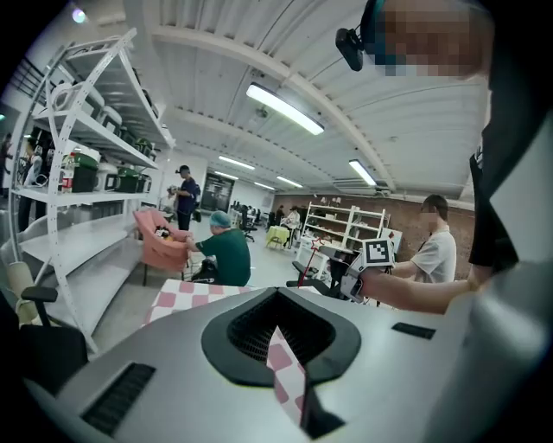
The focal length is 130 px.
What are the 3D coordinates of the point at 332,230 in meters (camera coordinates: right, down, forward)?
(2.099, 0.307, 4.603)

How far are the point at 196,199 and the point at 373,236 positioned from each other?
4.80 metres

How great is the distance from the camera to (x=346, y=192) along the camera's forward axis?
14.510ft

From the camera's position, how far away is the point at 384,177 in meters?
2.60

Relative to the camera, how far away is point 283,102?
4.302 feet

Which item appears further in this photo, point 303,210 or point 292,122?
point 303,210

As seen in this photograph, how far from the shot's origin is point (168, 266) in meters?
1.20

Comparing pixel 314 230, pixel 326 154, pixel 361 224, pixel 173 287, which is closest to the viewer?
pixel 173 287

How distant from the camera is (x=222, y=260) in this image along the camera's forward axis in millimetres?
1170

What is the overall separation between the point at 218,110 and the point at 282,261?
3855mm

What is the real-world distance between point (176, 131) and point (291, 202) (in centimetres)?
507.2

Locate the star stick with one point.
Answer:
[314, 245]

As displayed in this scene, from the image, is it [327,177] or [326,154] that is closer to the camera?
[326,154]

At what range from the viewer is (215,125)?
96.89 inches

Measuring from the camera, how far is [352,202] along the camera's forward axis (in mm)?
4224

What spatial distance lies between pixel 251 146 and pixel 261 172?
5.722 feet

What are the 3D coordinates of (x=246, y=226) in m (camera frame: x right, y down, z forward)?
(-0.980, 0.134, 4.364)

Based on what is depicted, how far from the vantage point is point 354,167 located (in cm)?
237.8
